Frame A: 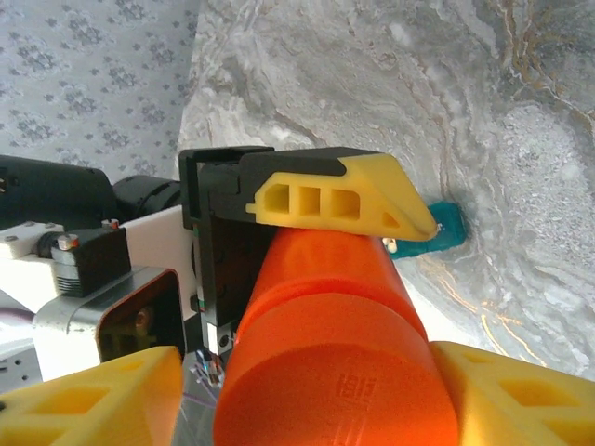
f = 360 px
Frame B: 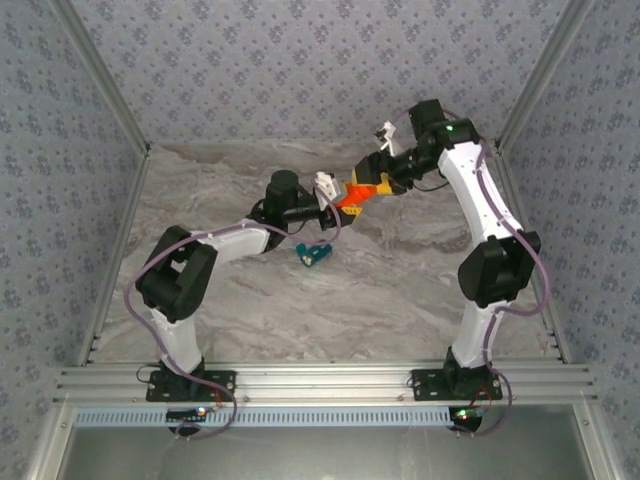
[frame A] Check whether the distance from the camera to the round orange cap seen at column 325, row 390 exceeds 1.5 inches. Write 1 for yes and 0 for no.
1
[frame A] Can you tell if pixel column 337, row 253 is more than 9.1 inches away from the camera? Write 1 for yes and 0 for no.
0
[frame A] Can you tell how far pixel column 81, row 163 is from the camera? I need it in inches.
26.7 inches
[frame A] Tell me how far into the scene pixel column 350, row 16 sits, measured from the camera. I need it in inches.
15.7 inches
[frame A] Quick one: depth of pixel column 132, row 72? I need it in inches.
26.3 inches
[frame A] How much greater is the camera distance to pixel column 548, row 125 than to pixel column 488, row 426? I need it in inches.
8.1 inches
